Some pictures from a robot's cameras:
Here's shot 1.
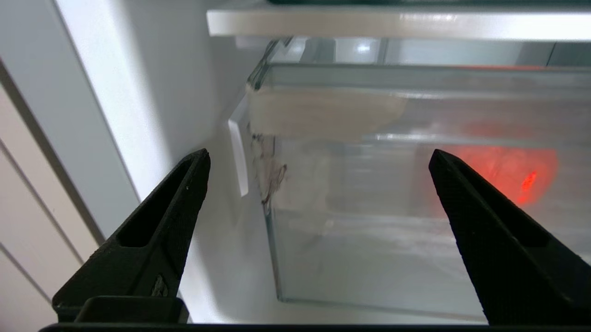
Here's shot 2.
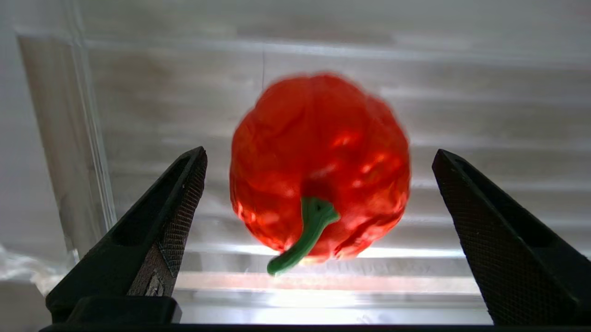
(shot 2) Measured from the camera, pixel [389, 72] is 18 centimeters away.
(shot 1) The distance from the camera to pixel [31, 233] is 19 centimeters.
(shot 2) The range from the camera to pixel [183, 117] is 18 centimeters.
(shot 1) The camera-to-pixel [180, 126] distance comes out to 12 centimeters.
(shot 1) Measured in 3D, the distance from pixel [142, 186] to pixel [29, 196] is 9 centimeters.
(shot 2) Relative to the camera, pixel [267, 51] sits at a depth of 17 centimeters.
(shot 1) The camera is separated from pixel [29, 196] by 17 centimeters.
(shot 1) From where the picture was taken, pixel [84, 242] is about 19 centimeters away.
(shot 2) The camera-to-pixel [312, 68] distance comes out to 17 centimeters.
